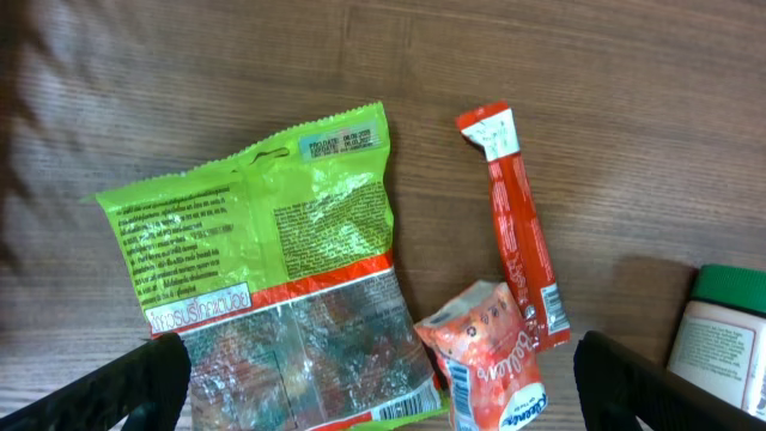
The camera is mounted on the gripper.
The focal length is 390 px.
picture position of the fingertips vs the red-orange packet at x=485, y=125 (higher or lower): lower
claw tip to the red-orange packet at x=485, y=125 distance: 6 in
